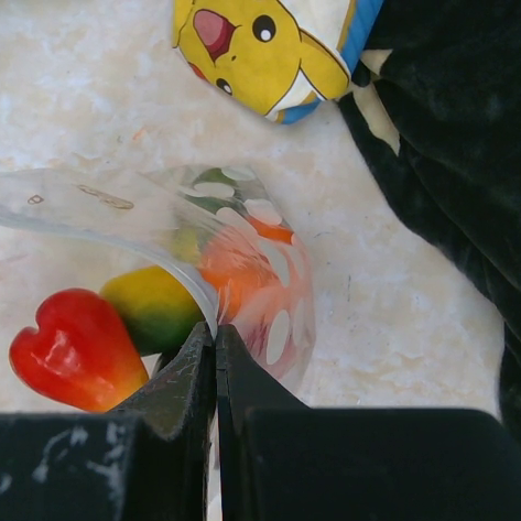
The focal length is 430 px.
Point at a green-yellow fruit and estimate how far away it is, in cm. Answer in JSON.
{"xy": [158, 311], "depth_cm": 26.8}
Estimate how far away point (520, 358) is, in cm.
37.9
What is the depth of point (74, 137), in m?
0.398
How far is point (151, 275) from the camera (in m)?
0.278
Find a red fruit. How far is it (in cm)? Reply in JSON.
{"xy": [82, 362], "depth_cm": 22.4}
